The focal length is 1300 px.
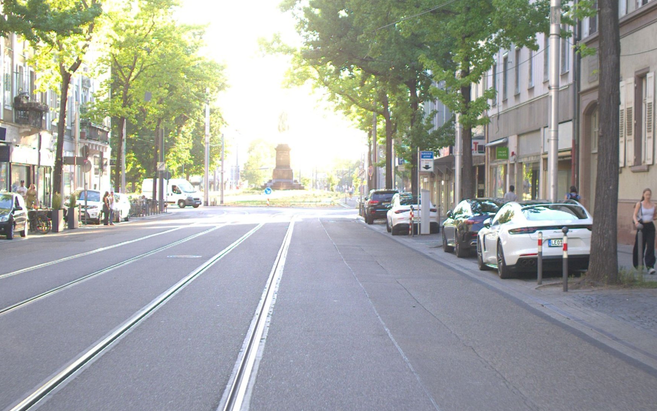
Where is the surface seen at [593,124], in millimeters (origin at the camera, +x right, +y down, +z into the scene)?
(8463, -2582, 41489)

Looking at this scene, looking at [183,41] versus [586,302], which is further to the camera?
[183,41]

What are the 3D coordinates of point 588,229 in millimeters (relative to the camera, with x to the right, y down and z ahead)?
(4517, 417, 22592)

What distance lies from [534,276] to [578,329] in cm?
866

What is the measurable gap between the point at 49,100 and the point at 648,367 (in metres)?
55.1

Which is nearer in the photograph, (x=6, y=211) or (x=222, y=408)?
(x=222, y=408)

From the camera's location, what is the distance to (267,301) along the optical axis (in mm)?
17517

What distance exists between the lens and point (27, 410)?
28.9 feet

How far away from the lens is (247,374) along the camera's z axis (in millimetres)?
10786

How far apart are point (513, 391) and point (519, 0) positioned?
81.3 feet

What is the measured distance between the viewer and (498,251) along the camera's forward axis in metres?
25.8

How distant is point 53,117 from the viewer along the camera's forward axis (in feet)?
218

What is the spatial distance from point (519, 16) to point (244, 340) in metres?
22.4

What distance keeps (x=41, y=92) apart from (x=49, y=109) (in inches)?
46.6

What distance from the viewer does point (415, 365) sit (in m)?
11.2

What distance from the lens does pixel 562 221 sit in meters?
22.7

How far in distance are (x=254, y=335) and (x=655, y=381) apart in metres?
4.36

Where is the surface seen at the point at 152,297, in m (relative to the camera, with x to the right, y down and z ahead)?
(-2.43, 1.26, 17.93)

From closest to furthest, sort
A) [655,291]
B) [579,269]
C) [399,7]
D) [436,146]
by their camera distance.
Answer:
1. [655,291]
2. [579,269]
3. [399,7]
4. [436,146]

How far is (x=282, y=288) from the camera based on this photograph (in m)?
20.3

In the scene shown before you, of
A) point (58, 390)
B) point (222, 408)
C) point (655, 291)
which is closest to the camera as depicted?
point (222, 408)

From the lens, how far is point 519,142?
184 ft

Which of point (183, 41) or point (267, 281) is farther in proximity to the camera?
point (183, 41)
